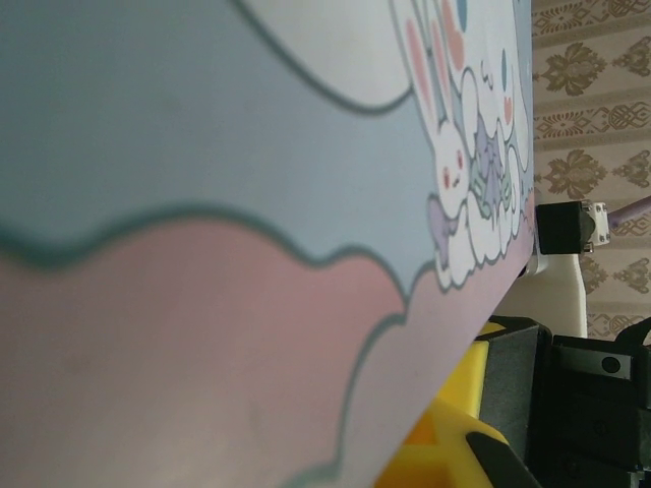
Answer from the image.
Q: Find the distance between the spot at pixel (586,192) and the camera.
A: Looks like 54 centimetres.
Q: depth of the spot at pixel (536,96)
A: I'd say 55 centimetres.
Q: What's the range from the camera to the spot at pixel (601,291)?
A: Approximately 54 centimetres.
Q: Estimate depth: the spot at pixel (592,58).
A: About 52 centimetres from the camera.
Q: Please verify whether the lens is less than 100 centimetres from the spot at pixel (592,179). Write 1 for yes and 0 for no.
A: 1
